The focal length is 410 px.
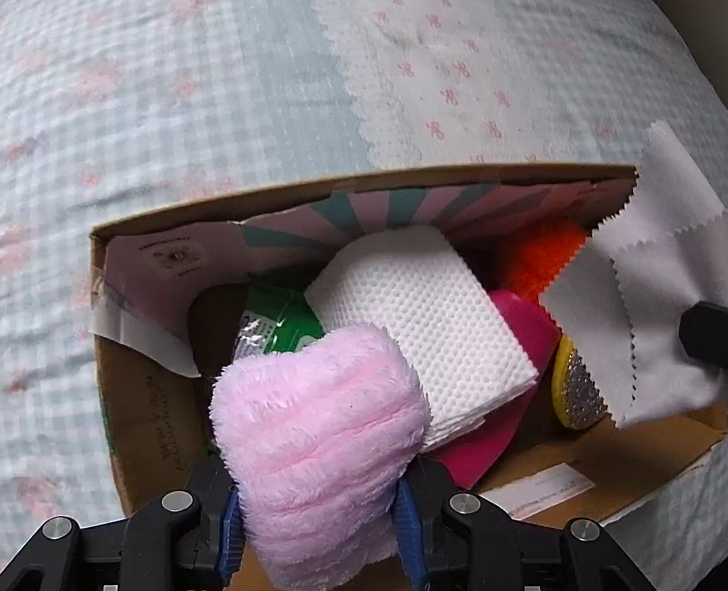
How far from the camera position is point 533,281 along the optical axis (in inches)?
8.25

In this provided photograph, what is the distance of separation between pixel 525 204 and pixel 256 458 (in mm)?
182

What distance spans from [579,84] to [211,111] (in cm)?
33.0

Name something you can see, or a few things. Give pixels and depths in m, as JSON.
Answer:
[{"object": "fluffy pink cloth", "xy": [323, 441], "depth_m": 0.082}, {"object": "open cardboard box", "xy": [137, 422], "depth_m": 0.150}, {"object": "white textured cloth", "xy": [422, 315], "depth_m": 0.186}]

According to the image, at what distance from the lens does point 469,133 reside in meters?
0.29

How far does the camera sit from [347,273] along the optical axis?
199mm

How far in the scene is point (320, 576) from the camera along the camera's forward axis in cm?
8.6

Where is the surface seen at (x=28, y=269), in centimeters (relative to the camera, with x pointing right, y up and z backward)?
(-24.4, 2.4, -22.6)

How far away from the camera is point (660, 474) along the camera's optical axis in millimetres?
158

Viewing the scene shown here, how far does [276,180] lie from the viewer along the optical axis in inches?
10.38

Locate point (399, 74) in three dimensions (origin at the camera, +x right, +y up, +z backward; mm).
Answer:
(32, 174, -291)

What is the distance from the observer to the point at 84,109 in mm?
253

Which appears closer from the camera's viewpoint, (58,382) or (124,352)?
(124,352)

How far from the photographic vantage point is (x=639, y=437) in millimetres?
201

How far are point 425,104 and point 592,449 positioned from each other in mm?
265

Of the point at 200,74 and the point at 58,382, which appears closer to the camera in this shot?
the point at 58,382

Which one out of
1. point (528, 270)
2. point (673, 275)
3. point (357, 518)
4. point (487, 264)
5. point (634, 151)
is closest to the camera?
point (357, 518)

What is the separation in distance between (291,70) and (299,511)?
0.992 ft
